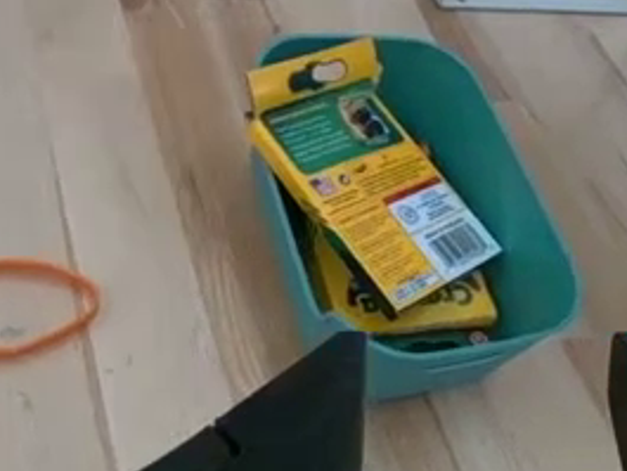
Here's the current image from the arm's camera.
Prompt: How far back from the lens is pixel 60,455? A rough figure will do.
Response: ~27 cm

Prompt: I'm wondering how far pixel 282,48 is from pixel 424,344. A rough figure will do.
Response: ~14 cm

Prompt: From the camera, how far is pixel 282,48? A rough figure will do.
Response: ~33 cm

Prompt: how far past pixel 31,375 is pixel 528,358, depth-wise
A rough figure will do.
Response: ~5 cm

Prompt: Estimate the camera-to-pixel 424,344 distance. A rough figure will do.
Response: ~31 cm

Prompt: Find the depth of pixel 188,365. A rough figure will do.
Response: ~30 cm

